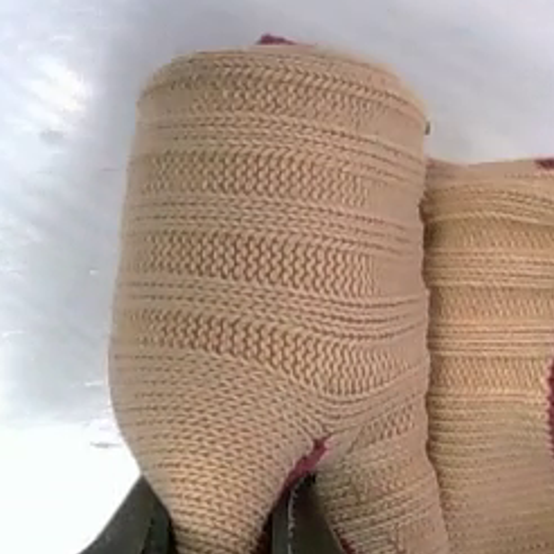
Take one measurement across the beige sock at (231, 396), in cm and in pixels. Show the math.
Physical size ~ 4.6 cm
Endpoints: (116, 403), (426, 386)
Size in pixels = sqrt((426 - 116)**2 + (403 - 386)**2) = 310 px
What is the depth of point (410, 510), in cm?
13.4
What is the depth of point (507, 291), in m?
0.142
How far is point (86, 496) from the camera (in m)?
0.171
